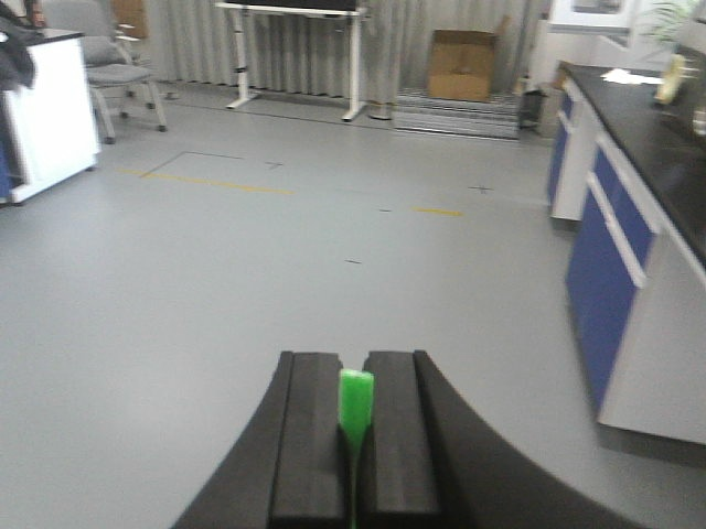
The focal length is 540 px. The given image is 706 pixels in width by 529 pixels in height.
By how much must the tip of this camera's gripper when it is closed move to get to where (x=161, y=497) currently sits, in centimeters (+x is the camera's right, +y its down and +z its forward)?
(-45.1, 56.6, 118.1)

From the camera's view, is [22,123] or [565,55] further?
[565,55]

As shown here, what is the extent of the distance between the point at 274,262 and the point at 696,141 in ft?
5.08

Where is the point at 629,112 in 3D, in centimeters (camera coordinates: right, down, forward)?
(91.8, -44.4, 181.8)

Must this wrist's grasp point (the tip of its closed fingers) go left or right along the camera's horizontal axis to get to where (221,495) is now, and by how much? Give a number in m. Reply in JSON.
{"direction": "left", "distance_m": 0.018}

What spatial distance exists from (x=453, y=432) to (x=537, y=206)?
310.0 centimetres

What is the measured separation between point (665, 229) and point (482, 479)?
1.31m

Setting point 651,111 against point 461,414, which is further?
point 651,111

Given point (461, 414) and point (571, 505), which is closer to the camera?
point (571, 505)

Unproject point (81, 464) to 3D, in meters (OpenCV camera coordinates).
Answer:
(-0.677, 0.546, 1.374)

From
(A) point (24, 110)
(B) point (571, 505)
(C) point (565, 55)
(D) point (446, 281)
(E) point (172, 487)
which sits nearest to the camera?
(B) point (571, 505)

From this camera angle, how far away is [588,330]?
169.7cm

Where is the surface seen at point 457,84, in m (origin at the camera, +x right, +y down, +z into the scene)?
(0.829, -1.283, 4.304)

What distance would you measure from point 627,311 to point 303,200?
1.92m

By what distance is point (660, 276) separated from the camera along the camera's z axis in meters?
1.25

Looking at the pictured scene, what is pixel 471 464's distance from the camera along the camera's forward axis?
78 millimetres

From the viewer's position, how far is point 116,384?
1629 mm

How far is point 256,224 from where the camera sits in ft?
8.66

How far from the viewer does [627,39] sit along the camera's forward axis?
2747 millimetres

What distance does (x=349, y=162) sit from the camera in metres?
3.52

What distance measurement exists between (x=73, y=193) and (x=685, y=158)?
2.75 metres

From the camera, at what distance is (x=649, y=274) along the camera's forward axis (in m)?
1.26

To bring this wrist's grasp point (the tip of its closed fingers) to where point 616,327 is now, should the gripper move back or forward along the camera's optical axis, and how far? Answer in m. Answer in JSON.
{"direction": "forward", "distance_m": 1.250}

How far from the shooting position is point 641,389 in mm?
1303

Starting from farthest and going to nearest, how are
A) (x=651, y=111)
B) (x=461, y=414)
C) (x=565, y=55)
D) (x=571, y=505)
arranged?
1. (x=565, y=55)
2. (x=651, y=111)
3. (x=461, y=414)
4. (x=571, y=505)

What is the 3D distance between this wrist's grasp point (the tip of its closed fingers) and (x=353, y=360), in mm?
1673

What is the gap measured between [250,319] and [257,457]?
6.232ft
